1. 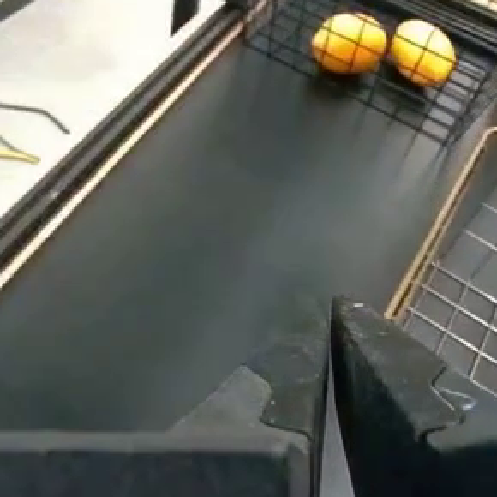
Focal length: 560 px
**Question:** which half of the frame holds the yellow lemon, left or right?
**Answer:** right

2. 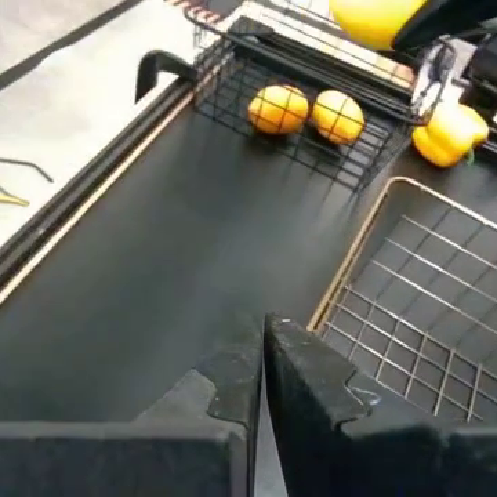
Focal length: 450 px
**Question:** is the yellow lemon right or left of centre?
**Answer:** right

